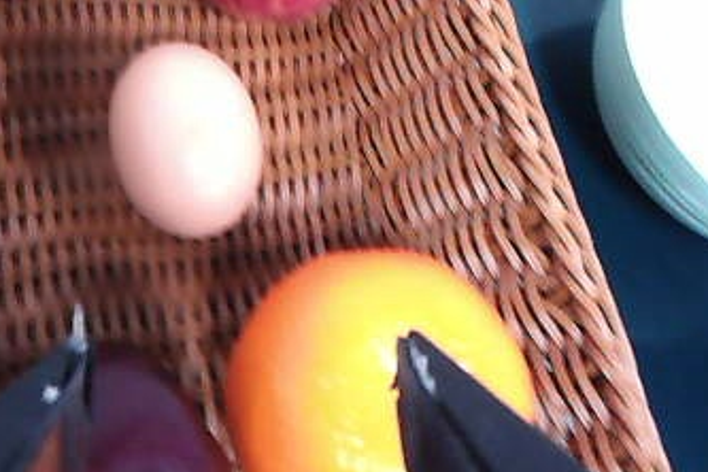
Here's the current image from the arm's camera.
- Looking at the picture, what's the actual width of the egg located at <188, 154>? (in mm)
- 43 mm or so.
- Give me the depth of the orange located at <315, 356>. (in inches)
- 9.2 in or so.
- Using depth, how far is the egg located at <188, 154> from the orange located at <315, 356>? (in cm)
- It's about 6.6 cm.
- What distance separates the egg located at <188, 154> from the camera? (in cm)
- I'd say 26.3 cm.
